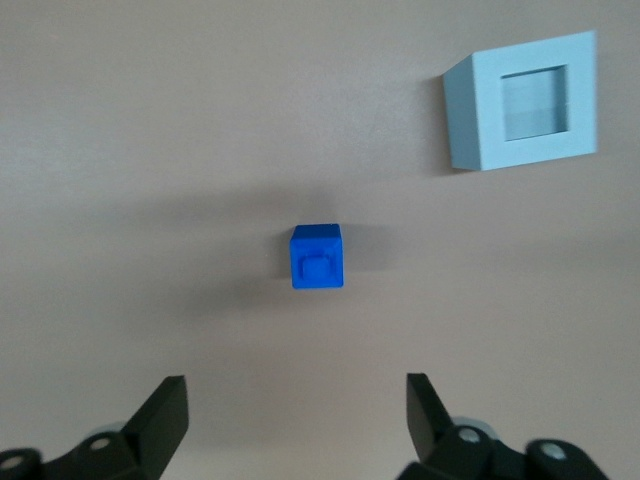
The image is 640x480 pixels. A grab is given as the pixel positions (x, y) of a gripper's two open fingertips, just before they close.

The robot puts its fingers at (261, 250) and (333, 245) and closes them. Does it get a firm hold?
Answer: No

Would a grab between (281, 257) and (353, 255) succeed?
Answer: Yes

